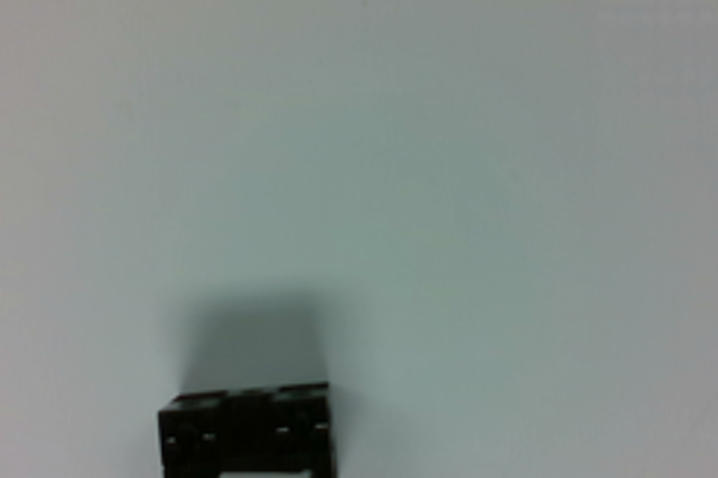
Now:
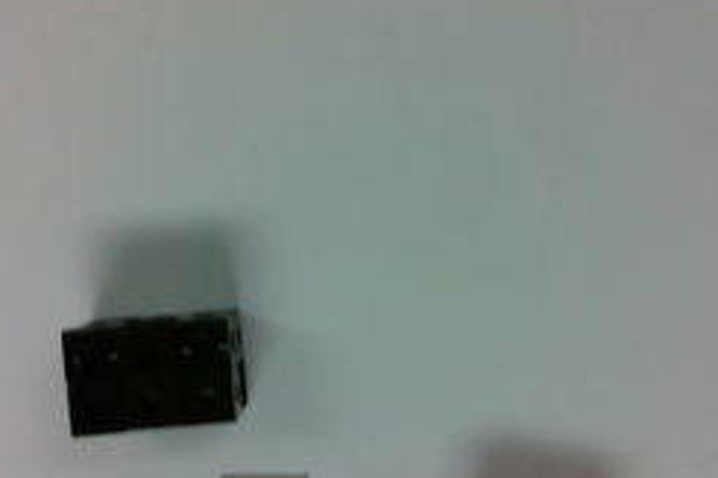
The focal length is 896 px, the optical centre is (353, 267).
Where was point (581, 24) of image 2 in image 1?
[680, 91]
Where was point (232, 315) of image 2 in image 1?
[325, 390]
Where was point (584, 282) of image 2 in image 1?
[686, 355]
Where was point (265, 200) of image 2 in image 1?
[356, 271]
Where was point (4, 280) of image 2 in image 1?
[90, 353]
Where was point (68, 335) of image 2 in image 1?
[164, 415]
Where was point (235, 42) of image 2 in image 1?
[327, 111]
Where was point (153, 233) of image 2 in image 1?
[242, 304]
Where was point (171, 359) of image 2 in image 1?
[269, 439]
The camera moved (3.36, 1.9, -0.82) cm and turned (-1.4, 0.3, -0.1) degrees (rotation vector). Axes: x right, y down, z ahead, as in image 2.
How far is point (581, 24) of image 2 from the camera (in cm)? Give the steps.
Same point in image 1: (680, 91)
Lens distortion: small
Without the rotation = (680, 91) rotated by (1.4, -0.3, 0.1) degrees = (677, 69)
Parallax in x = 677 - 581 = 96 px
Pixels from centre = 677 - 353 = 324 px
Depth = (focal length × move right - pixels from centre × move ahead) / parallax = (896 × 3.36 - 324 × (-0.82)) / 96 = (3010.56 - (-265.68)) / 96 = 3276.24 / 96 = 34.1 cm
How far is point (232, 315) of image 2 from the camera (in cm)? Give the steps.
Same point in image 1: (325, 390)
Lens distortion: small
Without the rotation = (325, 390) rotated by (1.4, -0.3, 0.1) degrees = (320, 368)
Parallax in x = 320 - 232 = 88 px
Pixels from centre = 320 - 353 = -33 px
Depth = (focal length × move right - pixels from centre × move ahead) / parallax = (896 × 3.36 - (-33) × (-0.82)) / 88 = (3010.56 - 27.06) / 88 = 2983.5 / 88 = 33.9 cm
